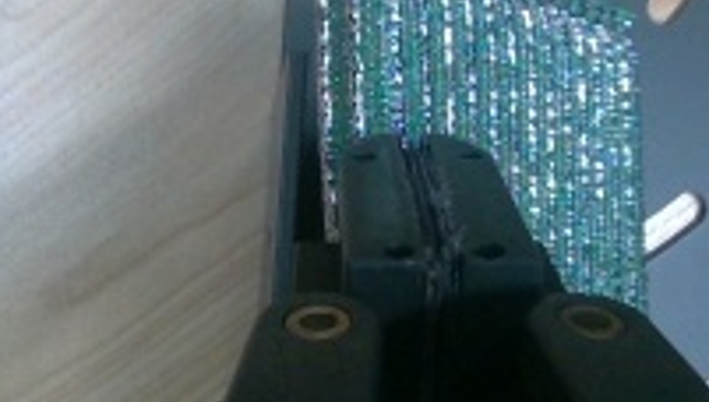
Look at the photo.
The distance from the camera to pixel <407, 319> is 3.2 in.
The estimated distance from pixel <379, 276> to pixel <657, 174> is 5.0 in.
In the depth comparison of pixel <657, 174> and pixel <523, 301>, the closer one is pixel <523, 301>.
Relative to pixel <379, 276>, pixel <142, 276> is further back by 3.3 in.
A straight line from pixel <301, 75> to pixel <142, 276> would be 2.2 in long.
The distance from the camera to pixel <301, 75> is 6.8 in.
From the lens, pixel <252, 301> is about 6.7 in away.
